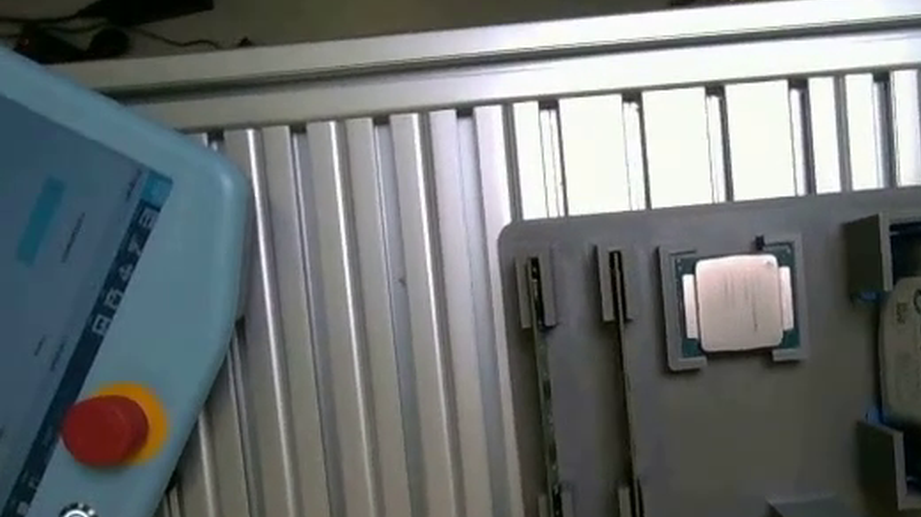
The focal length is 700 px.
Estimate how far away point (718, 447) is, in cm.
33.1
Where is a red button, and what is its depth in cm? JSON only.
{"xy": [103, 427], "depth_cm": 28.4}
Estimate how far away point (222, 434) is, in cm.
34.1
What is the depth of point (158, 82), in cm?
33.1
